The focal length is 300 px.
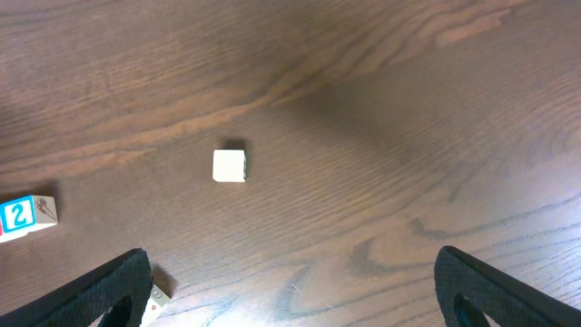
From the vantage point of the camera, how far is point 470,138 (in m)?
0.353

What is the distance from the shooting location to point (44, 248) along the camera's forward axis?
0.998 feet

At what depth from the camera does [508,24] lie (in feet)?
1.266

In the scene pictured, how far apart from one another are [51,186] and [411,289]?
406mm

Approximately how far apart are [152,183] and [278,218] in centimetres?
14.4

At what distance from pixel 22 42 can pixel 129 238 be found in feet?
0.878

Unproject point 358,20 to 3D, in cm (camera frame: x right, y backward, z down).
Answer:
(9.0, -37.4, -18.1)

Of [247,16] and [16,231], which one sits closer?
[16,231]

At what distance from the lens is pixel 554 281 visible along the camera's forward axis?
0.328m

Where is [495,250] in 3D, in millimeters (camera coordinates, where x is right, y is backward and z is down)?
(235, -330, 100)

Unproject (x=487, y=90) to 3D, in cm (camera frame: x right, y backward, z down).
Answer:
(25.1, -36.6, -9.0)

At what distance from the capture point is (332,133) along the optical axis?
344 millimetres

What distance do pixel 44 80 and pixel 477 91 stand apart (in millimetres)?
521

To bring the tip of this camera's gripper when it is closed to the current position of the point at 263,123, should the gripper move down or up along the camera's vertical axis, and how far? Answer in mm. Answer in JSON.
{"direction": "up", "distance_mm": 80}

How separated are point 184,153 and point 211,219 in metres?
0.079

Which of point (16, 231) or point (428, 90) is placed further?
point (428, 90)

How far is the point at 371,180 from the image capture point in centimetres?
33.7

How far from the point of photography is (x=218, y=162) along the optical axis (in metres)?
0.301

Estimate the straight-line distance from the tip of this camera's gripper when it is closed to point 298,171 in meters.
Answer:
0.241

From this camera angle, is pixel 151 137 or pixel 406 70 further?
pixel 406 70

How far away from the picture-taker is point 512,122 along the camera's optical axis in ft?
1.182

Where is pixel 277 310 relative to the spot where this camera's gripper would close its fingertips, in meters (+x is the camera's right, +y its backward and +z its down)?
(-0.011, -0.211, 0.119)

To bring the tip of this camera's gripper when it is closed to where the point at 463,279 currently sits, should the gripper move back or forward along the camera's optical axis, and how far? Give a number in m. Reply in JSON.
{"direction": "back", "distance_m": 0.018}

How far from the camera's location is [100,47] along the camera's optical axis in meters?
0.349

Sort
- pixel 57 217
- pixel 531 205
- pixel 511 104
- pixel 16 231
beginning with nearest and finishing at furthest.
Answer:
pixel 16 231, pixel 57 217, pixel 531 205, pixel 511 104

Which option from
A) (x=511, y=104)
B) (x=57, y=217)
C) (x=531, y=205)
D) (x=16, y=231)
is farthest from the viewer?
(x=511, y=104)

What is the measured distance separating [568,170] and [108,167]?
53.8 cm
